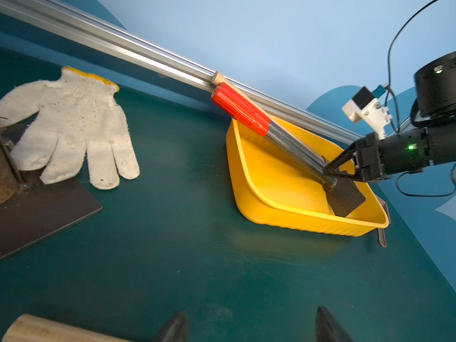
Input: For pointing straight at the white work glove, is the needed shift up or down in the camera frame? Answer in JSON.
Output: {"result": "up"}
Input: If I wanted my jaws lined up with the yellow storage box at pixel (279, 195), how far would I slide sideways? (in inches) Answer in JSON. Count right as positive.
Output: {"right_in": 2.2}
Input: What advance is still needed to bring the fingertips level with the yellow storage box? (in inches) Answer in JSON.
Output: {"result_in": 11.4}
